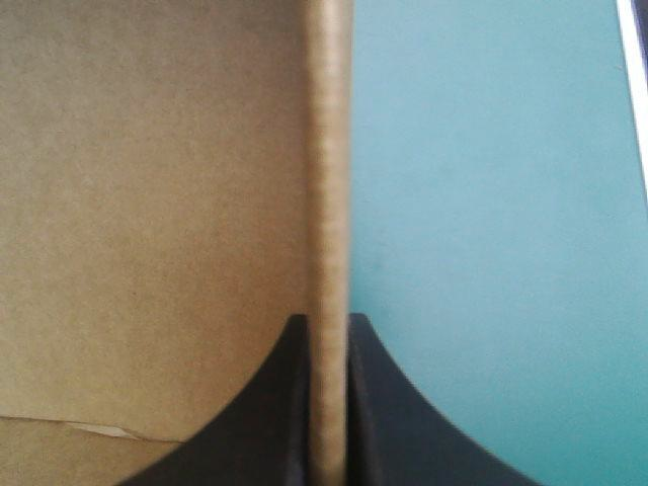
whether the spot at pixel (387, 413) is farther from the viewer than the spot at pixel (454, 25)
True or false?
False
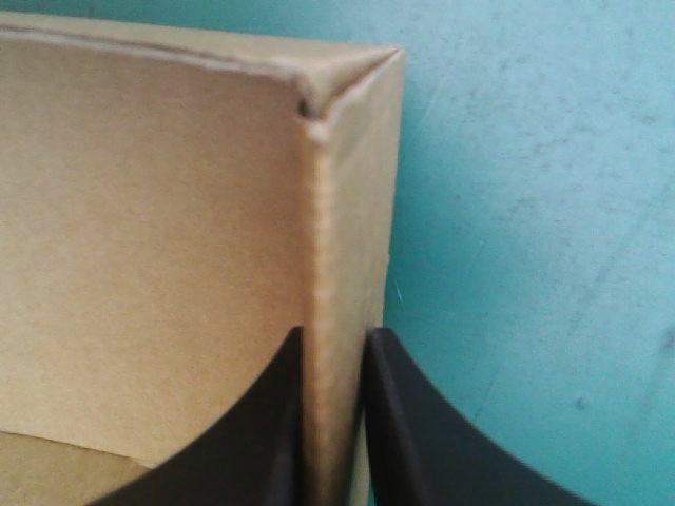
whether the spot at pixel (602, 188) is farther from the viewer than the spot at pixel (79, 438)
True or false?
False
